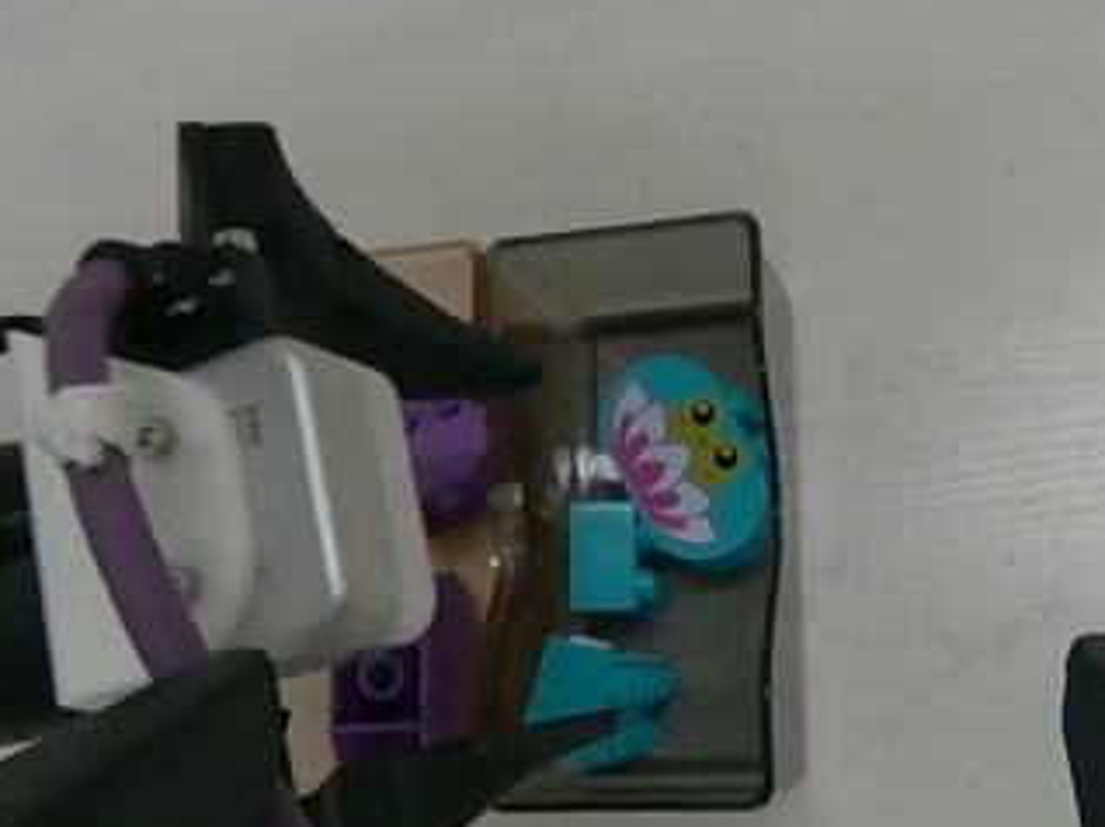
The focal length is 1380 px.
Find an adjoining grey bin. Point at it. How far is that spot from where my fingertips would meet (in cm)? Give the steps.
Where the fingertips would meet: pixel (667, 670), depth ≈ 14.9 cm
Adjoining grey bin: pixel (595, 300), depth ≈ 43.4 cm
Ahead = object depth - fingertip depth = 43.4 - 14.9 = 28.5 cm
Right of the fingertips ≈ -3.3 cm
Down from the fingertips ≈ -8.0 cm
Straight-line distance = √(ahead² + right² + down²) = √(28.5² + (-3.3)² + (-8.0)²) = 29.8 cm
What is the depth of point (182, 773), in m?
0.124
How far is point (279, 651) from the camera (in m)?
0.179
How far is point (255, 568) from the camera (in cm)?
17.3
